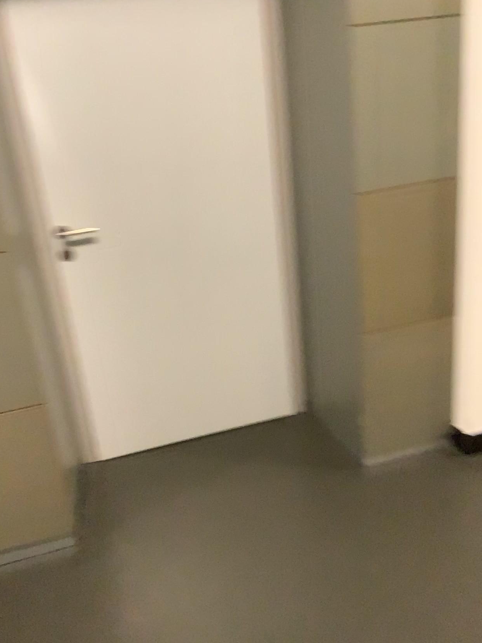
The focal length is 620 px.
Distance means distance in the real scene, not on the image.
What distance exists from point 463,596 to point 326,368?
3.06ft

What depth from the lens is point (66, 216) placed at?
227cm

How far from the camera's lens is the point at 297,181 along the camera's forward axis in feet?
7.97

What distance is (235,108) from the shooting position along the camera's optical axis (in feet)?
7.51

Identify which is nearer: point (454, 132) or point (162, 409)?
point (454, 132)

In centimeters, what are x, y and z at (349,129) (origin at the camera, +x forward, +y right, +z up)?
(208, 37, 65)

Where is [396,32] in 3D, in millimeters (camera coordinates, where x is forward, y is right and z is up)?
(1901, 483, 897)

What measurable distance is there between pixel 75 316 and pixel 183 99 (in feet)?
3.05

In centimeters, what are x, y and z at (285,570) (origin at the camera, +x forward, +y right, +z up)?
(201, 14, -79)

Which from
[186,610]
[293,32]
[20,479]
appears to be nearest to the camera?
[186,610]

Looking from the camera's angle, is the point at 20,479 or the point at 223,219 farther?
the point at 223,219

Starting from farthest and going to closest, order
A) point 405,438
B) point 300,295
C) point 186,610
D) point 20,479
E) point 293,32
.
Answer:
point 300,295, point 405,438, point 293,32, point 20,479, point 186,610

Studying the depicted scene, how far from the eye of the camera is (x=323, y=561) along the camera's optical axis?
2.03m

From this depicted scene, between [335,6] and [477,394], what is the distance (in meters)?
1.44

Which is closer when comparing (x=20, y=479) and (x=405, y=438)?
(x=20, y=479)

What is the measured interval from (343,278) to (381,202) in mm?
290

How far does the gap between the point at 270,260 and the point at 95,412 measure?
0.97 metres

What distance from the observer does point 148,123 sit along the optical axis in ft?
7.38

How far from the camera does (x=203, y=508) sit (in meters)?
2.31

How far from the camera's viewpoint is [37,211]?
2047mm

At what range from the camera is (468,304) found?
7.02 ft

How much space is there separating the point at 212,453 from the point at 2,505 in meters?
0.88

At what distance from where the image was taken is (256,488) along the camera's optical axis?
240cm
